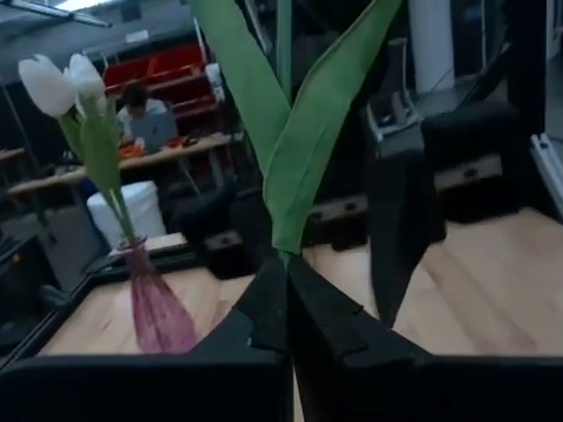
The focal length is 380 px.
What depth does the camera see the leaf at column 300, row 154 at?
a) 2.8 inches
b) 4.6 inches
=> b) 4.6 inches
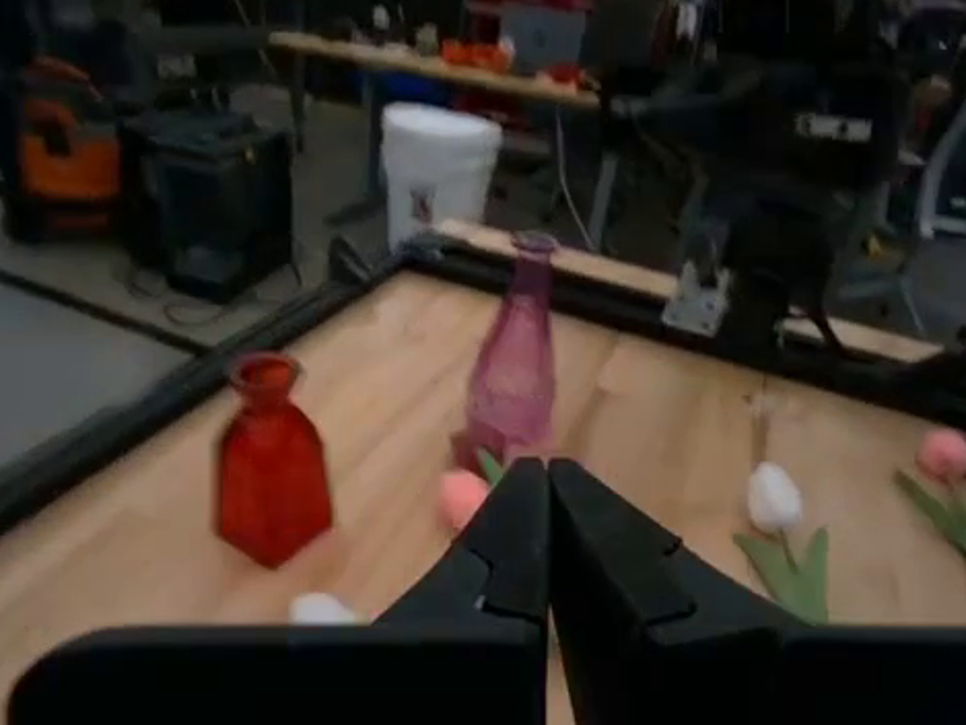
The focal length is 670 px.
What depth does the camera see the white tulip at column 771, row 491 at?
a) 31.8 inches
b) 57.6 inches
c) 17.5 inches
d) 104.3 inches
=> c) 17.5 inches
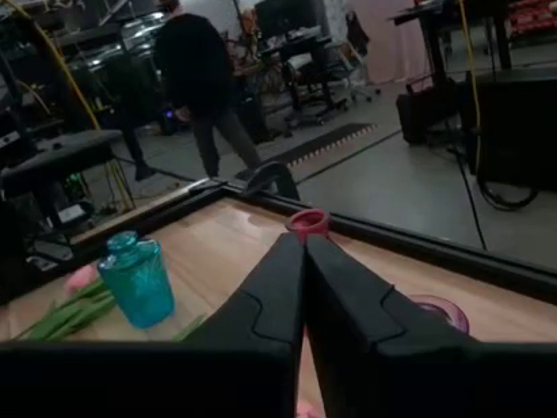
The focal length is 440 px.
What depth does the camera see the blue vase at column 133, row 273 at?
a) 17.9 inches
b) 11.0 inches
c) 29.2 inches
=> a) 17.9 inches
